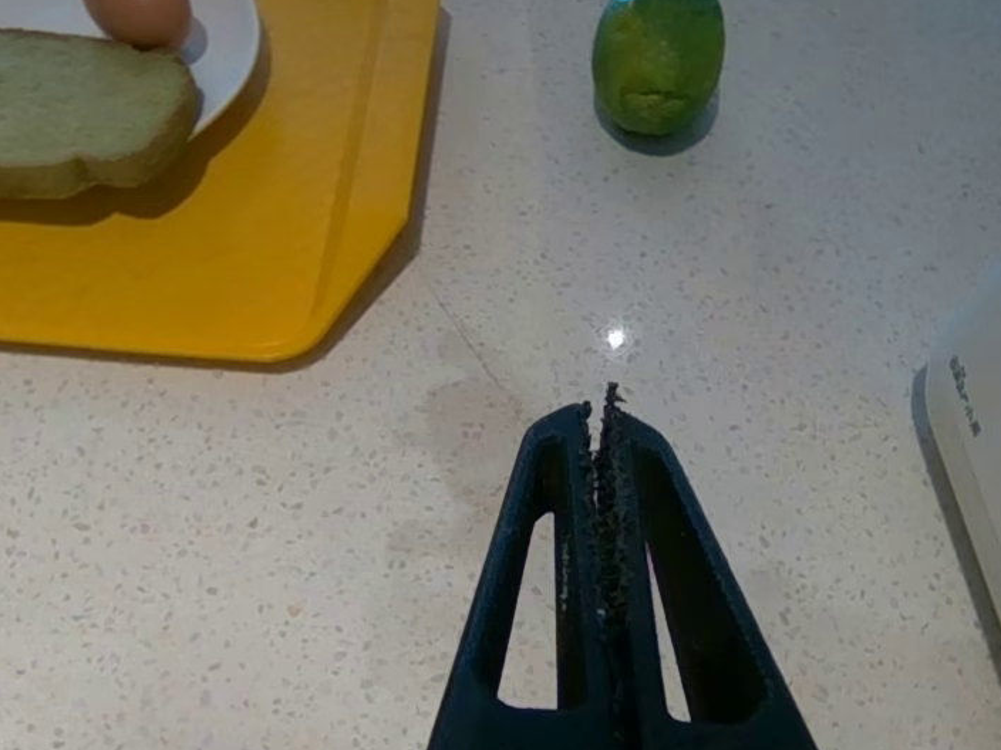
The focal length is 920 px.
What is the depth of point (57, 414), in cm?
36.2
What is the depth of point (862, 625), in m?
0.346
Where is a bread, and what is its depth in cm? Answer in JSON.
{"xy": [3, 114], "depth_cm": 38.8}
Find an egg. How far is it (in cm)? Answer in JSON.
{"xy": [154, 17], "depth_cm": 42.2}
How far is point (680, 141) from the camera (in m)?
0.459
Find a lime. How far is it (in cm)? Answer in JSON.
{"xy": [660, 36], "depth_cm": 41.3}
